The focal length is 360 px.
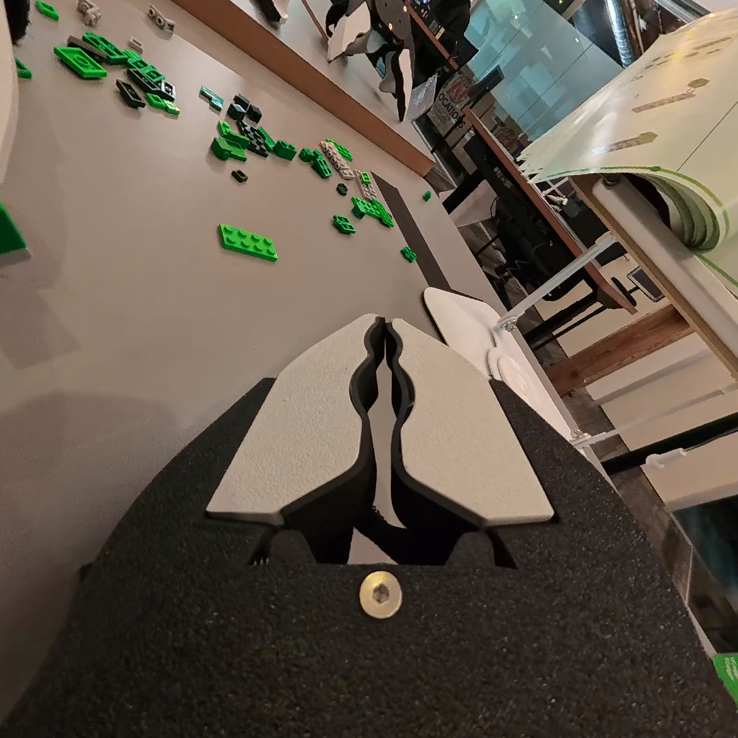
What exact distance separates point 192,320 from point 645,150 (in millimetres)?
277

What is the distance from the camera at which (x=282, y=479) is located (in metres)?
0.071

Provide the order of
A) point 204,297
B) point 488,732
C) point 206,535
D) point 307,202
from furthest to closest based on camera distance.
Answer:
point 307,202
point 204,297
point 206,535
point 488,732

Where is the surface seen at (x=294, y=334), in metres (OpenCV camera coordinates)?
(-0.040, -0.020, 0.197)

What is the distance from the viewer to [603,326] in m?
3.206

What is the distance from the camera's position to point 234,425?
83 mm

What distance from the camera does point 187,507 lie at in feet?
0.221

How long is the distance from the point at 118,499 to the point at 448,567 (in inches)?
4.13

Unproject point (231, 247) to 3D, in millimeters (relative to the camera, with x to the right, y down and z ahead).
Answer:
(-75, -68, 196)

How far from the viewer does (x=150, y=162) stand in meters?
0.192

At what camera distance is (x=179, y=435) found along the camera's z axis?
0.133m

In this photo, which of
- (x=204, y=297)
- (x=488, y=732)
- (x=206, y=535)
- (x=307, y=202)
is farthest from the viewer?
(x=307, y=202)

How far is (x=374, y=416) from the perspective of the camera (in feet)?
0.669

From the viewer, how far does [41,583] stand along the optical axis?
0.313 feet

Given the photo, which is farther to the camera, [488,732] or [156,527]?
[156,527]

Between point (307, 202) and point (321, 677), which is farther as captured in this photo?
point (307, 202)

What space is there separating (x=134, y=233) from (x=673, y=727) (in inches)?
8.30

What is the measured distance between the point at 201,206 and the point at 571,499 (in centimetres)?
22.0

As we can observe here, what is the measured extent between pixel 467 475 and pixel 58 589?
10.5 centimetres

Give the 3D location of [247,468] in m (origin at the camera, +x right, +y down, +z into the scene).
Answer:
(-0.024, 0.019, 0.074)

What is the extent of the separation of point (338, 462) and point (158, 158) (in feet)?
0.702

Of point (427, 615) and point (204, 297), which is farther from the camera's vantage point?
point (204, 297)

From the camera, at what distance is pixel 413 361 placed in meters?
0.101
